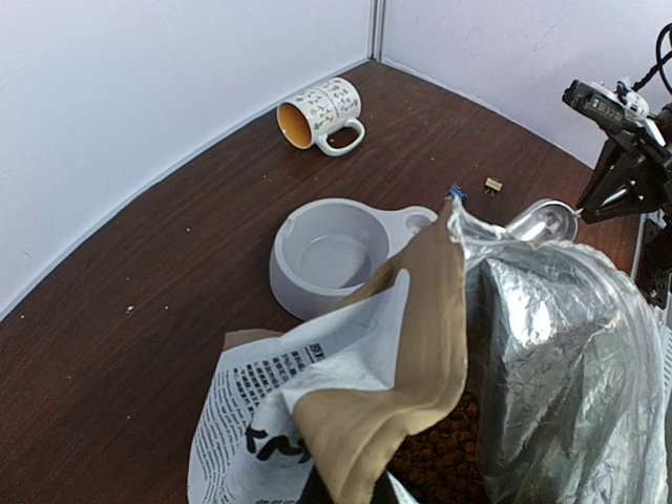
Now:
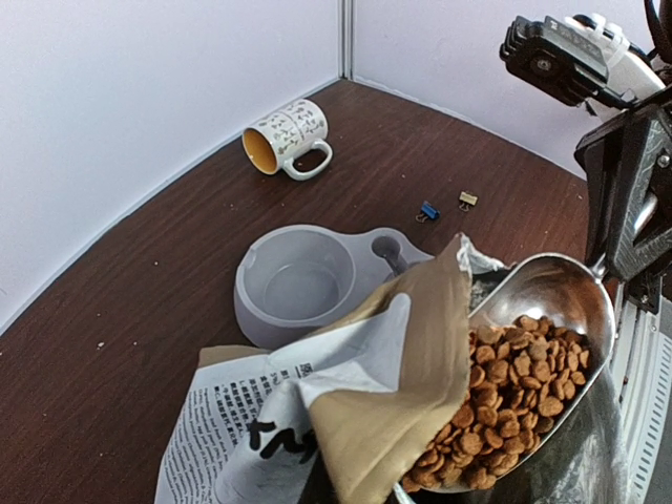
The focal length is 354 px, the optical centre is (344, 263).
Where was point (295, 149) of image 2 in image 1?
[330, 126]
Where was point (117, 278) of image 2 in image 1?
[147, 243]
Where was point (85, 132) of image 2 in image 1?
[120, 98]
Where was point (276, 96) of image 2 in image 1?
[307, 73]
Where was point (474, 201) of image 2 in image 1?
[498, 187]
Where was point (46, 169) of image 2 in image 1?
[79, 133]
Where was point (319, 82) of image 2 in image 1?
[348, 62]
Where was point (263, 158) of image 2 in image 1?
[297, 132]
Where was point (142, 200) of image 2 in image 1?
[172, 167]
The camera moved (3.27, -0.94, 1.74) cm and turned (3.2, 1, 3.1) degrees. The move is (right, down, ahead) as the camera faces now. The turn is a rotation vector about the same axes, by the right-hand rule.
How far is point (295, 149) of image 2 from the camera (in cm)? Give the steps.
Same point in image 1: (330, 126)
Lens distortion: too large to triangulate
Estimated depth: about 52.5 cm
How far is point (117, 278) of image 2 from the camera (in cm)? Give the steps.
Same point in image 1: (147, 243)
Lens distortion: too large to triangulate
Estimated depth: about 43.5 cm
